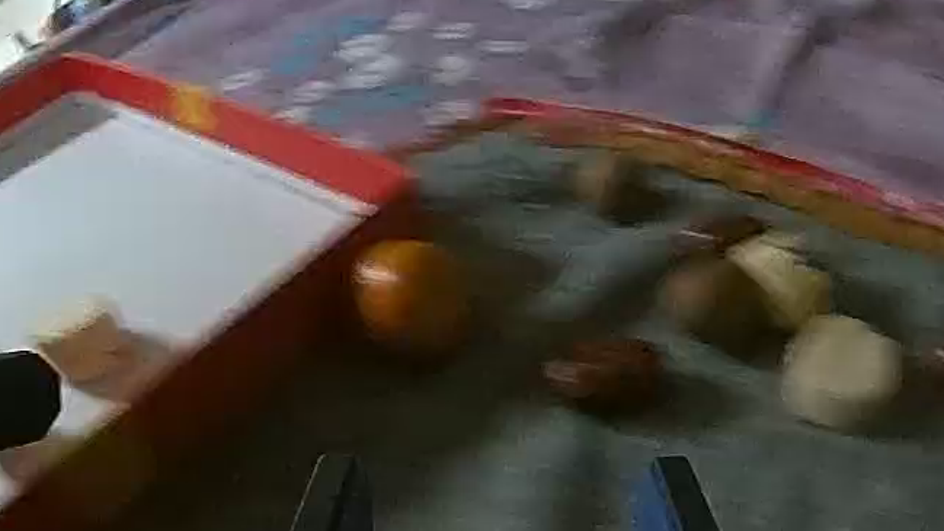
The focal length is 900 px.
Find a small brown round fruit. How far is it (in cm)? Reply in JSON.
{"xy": [403, 284], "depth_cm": 24.5}
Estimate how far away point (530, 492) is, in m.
0.220
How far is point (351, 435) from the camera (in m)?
0.240
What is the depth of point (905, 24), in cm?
36.9
